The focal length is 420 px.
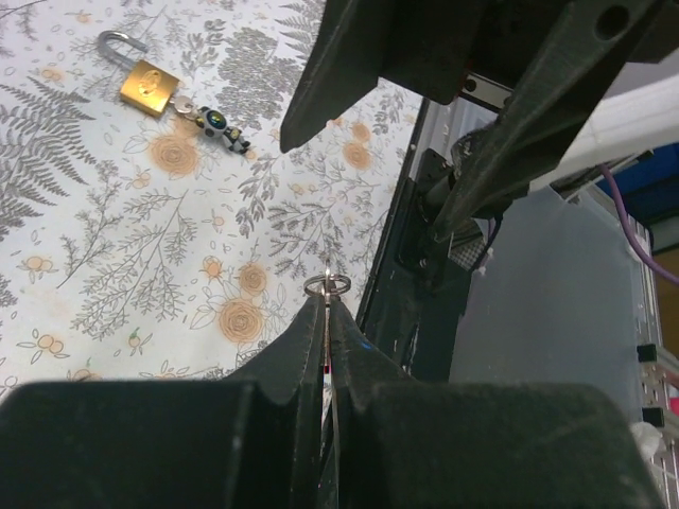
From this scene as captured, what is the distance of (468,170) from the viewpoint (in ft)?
0.456

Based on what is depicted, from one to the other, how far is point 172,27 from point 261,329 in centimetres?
34.3

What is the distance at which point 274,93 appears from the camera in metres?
0.488

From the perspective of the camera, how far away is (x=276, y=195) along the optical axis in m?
0.439

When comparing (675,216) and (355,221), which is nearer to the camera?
(355,221)

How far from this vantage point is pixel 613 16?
4.90 inches

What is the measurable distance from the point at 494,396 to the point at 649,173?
2.867 m

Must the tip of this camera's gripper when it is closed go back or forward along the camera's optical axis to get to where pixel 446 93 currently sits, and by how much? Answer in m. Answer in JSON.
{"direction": "forward", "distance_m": 0.044}

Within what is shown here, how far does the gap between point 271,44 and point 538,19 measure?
0.421m

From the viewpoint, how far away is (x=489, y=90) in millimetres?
188

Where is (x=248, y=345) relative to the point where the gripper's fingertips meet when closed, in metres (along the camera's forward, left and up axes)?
(0.219, 0.072, -0.059)

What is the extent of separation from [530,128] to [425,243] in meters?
0.374

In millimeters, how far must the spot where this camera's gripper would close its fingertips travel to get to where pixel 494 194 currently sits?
78

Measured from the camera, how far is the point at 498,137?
0.135 meters

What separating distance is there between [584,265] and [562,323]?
148mm

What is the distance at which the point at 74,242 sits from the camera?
32.8cm

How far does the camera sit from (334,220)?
465 mm

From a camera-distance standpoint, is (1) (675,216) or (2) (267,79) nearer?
(2) (267,79)

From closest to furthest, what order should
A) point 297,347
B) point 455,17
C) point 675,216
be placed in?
point 297,347 → point 455,17 → point 675,216

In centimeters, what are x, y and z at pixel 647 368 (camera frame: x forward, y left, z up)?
(68.1, -52.4, -18.2)

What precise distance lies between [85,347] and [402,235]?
13.63 inches

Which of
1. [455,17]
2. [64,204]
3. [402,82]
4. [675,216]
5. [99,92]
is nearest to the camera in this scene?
[455,17]

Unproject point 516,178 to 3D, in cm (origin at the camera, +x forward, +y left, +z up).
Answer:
(16.6, -7.4, 3.2)

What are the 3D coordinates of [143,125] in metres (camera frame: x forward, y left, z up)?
(0.392, 0.178, 0.126)

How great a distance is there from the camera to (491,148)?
13.5 cm

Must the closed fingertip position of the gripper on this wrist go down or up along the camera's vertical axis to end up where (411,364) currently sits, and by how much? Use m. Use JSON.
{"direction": "down", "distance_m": 0.095}

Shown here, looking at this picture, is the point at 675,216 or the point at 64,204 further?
the point at 675,216
